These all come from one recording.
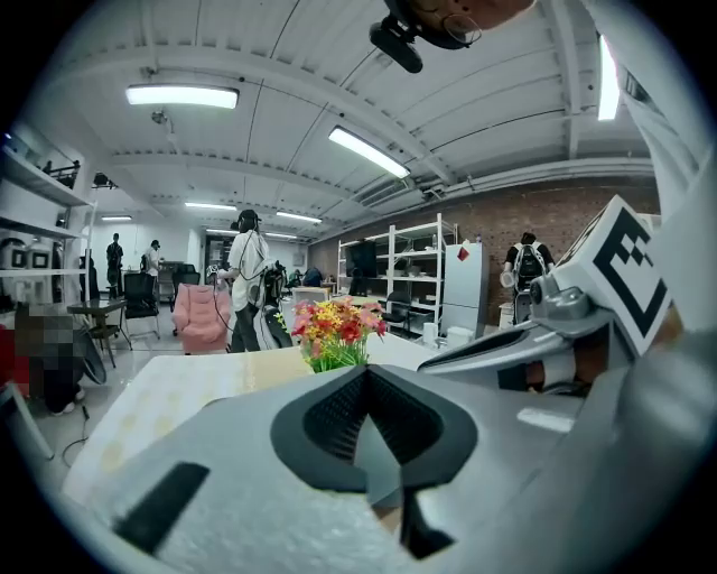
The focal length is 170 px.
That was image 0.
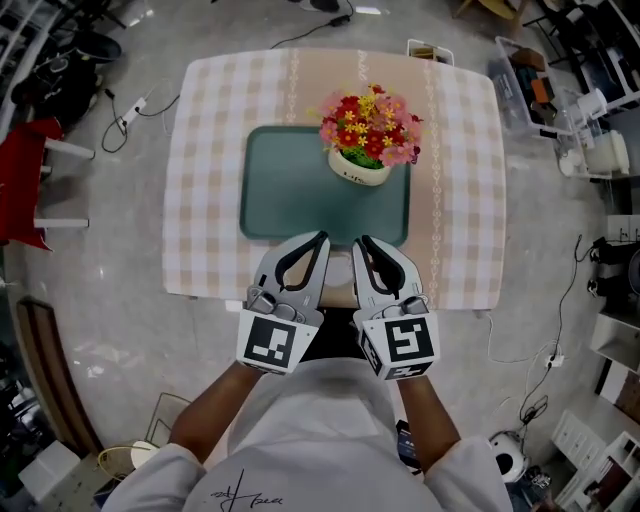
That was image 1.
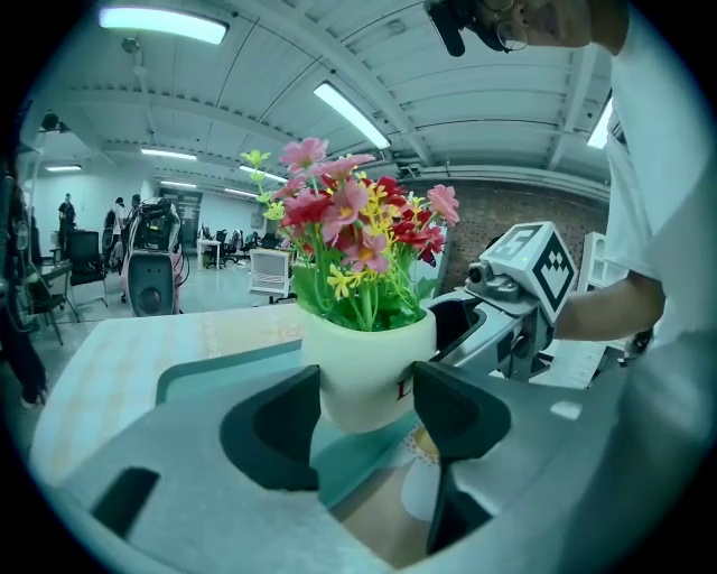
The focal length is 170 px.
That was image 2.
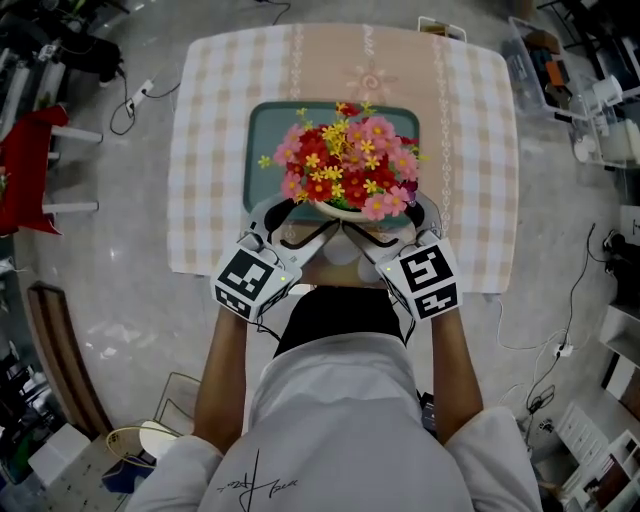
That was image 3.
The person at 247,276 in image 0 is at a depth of 1.11 m.
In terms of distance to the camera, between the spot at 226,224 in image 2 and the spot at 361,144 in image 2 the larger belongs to the spot at 226,224 in image 2.
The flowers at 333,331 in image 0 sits 0.24 m from the camera.
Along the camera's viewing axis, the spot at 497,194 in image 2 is 2.05 m out.
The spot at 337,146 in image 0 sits 2.06 m from the camera.
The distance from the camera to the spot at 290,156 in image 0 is 2.22 m.
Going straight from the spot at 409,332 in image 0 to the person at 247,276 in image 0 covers 2.47 m.
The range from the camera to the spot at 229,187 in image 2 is 4.10 m.
